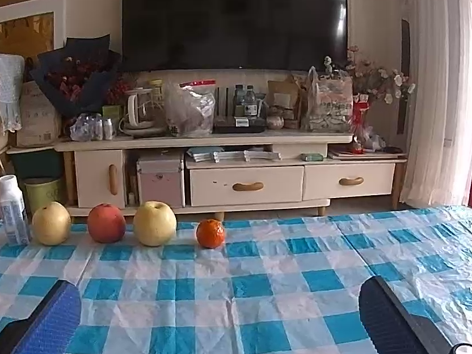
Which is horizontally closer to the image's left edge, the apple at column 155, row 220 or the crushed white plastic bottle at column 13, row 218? The crushed white plastic bottle.
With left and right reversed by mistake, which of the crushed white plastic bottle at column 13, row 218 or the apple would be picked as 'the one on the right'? The crushed white plastic bottle.
